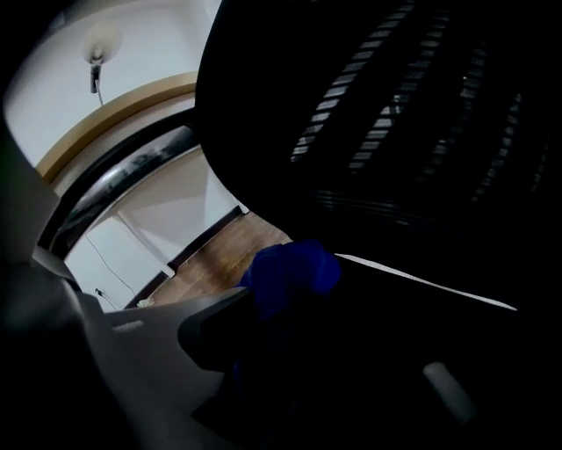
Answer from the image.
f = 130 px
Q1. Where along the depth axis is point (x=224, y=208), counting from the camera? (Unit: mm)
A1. About 1260 mm from the camera.

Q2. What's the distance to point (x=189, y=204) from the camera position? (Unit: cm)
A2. Its depth is about 101.5 cm.

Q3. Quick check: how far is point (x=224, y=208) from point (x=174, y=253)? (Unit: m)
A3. Somewhere around 0.631 m.

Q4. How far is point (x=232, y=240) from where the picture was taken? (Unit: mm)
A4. 1086 mm, roughly.

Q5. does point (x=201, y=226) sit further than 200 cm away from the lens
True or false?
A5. False

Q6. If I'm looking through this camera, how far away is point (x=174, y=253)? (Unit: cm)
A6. 99.4 cm.

